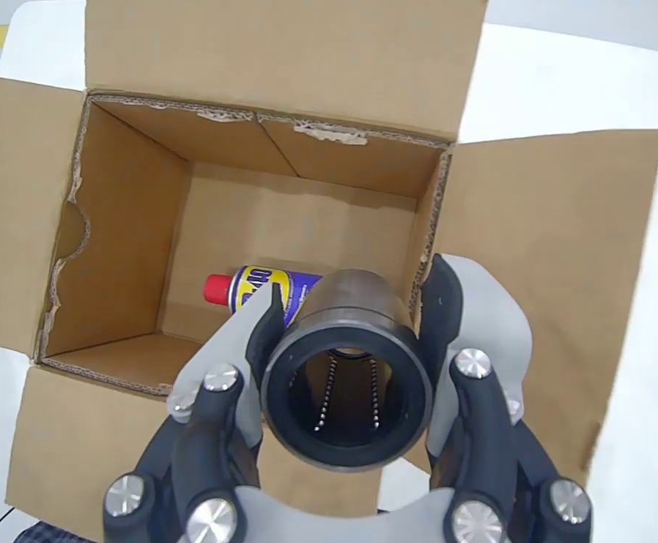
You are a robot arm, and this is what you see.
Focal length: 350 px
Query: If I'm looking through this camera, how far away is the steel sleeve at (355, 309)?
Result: 10.7 cm.
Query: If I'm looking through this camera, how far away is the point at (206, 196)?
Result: 44.4 cm.
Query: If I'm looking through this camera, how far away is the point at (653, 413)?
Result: 35.2 cm.
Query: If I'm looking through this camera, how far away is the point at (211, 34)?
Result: 26.6 cm.
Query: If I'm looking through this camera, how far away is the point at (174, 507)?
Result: 7.5 cm.
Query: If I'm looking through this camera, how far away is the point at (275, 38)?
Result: 25.6 cm.
